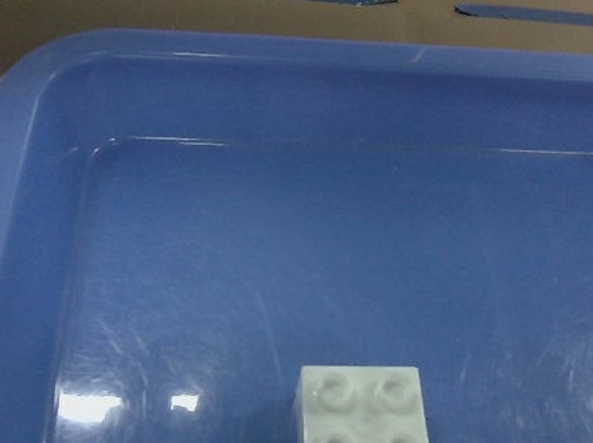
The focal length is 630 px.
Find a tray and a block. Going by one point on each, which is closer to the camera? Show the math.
Tray: at (199, 216), depth ≈ 21.6 cm
Block: at (363, 428), depth ≈ 16.1 cm
Depths: 16.1 < 21.6
Answer: block
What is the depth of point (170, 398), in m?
0.180
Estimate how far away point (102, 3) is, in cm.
27.4
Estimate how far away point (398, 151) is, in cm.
24.2
